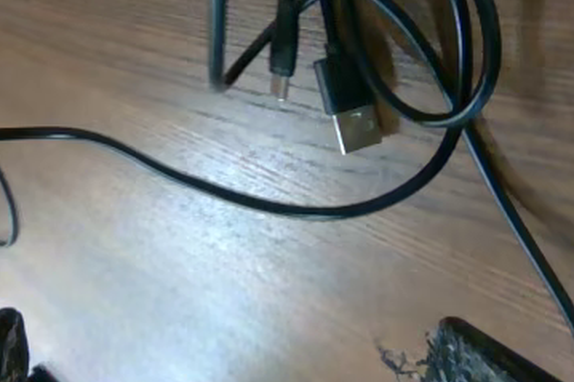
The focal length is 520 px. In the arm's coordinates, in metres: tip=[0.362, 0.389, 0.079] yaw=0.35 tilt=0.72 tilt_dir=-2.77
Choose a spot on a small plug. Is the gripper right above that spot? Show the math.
Small plug: pixel (346, 93)
Going straight down, the gripper lands at: (416, 183)
Error right in the image ~ -0.023 m
Error up in the image ~ 0.022 m
Image right, in the arm's axes = (cos(yaw), sin(yaw)) = (cos(0.35), sin(0.35)) = (0.939, 0.343)
Image up, in the arm's axes = (-sin(yaw), cos(yaw)) = (-0.343, 0.939)
Move = error right * image right + error up * image up = -0.023 * (0.939, 0.343) + 0.022 * (-0.343, 0.939) = (-0.029, 0.013) m
Goal = tip + move = (0.362, 0.389) + (-0.029, 0.013) = (0.333, 0.402) m
Length of the move = sqrt((-0.029)**2 + 0.013**2) = 0.032 m
Lined up (within 0.02 m)? 0.032 >= 0.02, so no
